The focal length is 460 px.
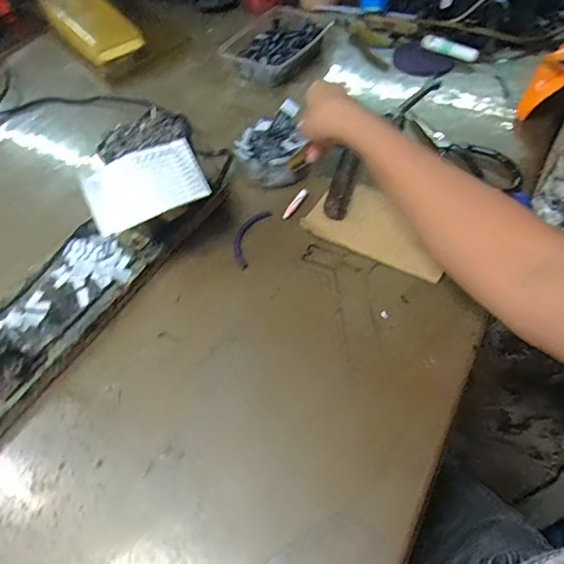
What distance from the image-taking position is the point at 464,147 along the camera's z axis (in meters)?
0.571

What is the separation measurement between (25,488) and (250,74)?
611 millimetres

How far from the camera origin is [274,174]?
551 mm

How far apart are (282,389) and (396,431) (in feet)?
0.340

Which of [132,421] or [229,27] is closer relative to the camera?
[132,421]

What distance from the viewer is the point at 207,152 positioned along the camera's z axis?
61.6 cm

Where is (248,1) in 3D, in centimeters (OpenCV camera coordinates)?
(-6.2, -51.5, 84.9)

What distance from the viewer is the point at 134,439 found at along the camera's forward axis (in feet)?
1.273

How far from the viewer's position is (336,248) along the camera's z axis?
19.68 inches

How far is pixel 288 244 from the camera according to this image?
0.506 metres

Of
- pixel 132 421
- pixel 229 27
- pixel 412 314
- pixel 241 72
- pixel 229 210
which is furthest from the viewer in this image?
pixel 229 27

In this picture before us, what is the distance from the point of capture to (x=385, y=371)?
0.410m

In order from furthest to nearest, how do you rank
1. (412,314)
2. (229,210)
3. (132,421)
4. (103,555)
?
(229,210)
(412,314)
(132,421)
(103,555)

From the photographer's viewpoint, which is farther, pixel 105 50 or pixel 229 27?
pixel 229 27

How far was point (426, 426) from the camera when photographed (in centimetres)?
38.2

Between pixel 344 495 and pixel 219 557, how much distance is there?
4.07 inches

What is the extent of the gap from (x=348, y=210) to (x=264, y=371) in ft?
0.708

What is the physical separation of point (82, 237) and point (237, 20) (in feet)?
1.999

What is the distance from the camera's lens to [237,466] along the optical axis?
37.4 cm

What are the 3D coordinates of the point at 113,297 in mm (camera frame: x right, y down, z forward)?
(-168, 16, 461)

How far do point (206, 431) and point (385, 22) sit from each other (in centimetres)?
71.8

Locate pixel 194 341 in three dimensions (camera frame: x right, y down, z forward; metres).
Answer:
(-0.085, 0.057, 0.446)

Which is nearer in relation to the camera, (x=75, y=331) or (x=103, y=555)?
(x=103, y=555)
